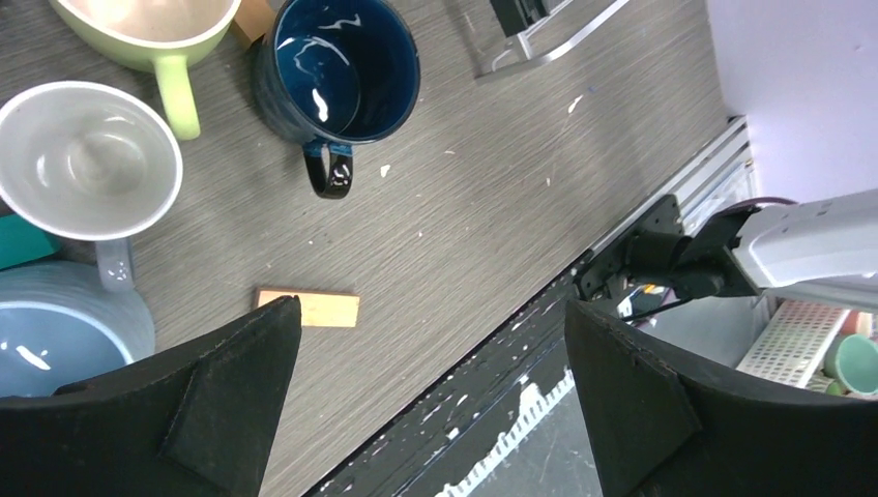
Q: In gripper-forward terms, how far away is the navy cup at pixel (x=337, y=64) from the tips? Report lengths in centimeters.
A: The remaining forward travel before the fingers are even with the navy cup at pixel (x=337, y=64) is 22.8 cm.
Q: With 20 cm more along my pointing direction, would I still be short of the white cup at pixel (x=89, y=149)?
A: nope
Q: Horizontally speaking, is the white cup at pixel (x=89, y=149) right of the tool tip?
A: nope
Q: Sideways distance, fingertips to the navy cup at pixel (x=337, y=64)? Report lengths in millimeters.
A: Relative to the jaws, the side-to-side position of the navy cup at pixel (x=337, y=64) is 71 mm left.
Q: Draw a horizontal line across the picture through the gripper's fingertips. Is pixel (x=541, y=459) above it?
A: Nope.
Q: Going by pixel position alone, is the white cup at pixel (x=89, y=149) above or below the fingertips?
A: In the picture, the white cup at pixel (x=89, y=149) is above the fingertips.
